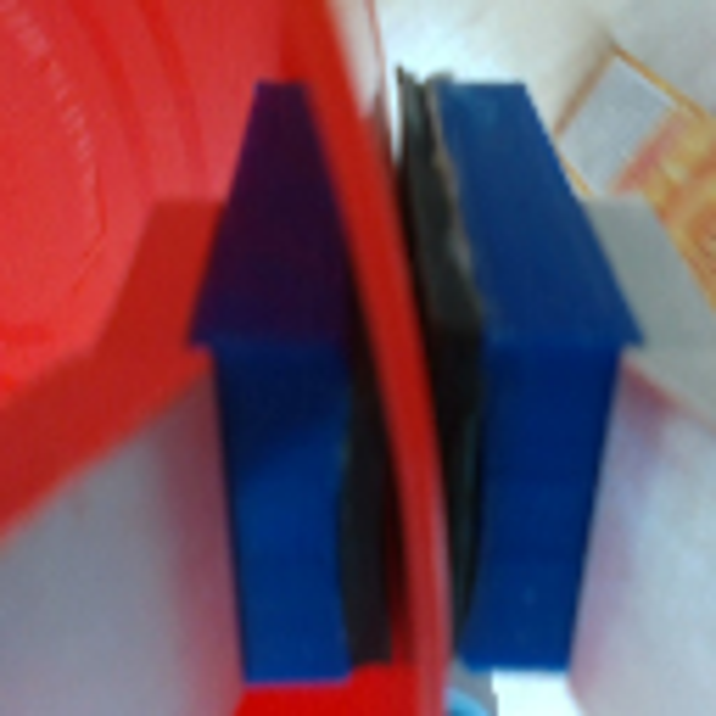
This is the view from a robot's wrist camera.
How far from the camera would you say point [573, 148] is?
Measured from the camera, point [573, 148] is 11 inches away.

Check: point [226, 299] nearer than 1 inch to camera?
No.

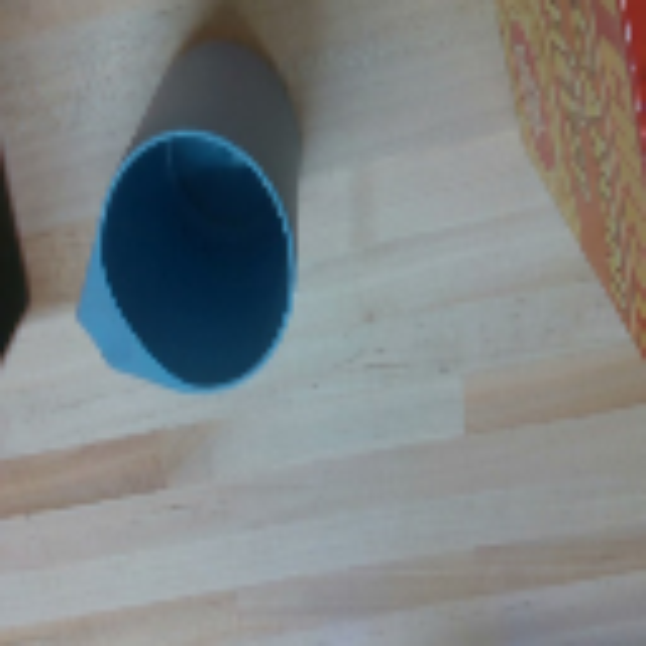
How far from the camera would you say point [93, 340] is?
Measured from the camera, point [93, 340] is 14 inches away.

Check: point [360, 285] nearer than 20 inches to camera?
Yes.

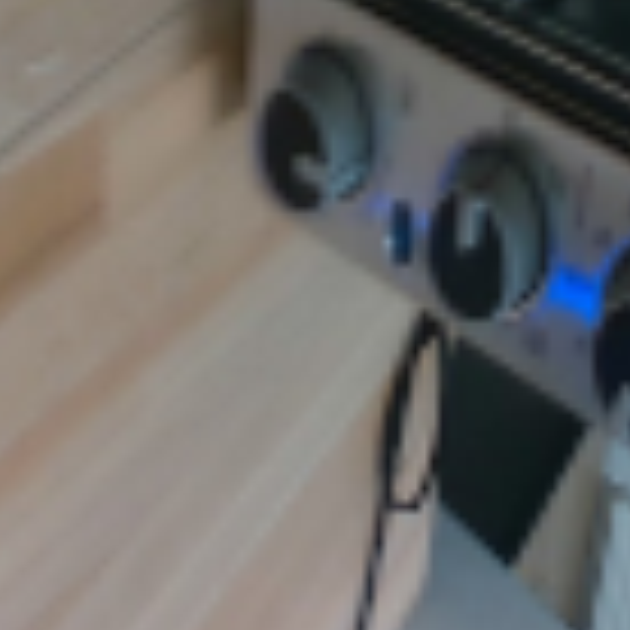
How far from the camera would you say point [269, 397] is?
Measured from the camera, point [269, 397] is 21 inches away.

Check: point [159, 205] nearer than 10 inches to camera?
No.

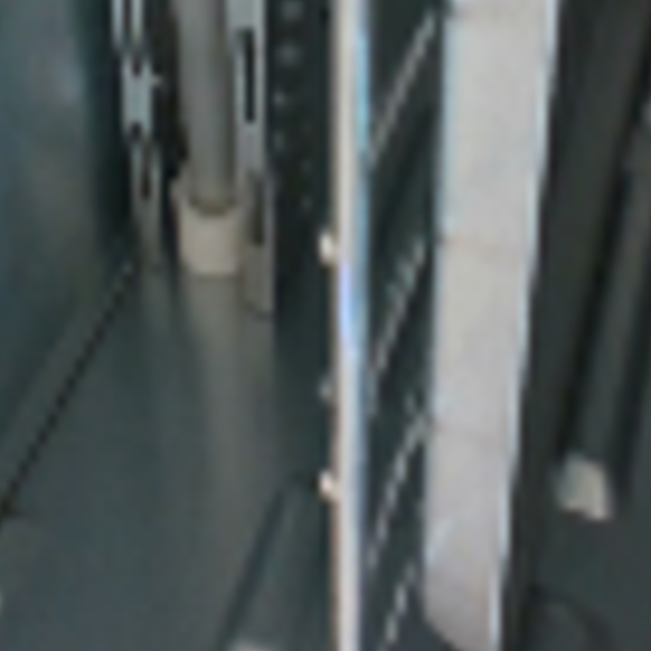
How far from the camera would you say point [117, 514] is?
Measured from the camera, point [117, 514] is 9 inches away.

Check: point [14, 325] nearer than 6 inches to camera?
No.

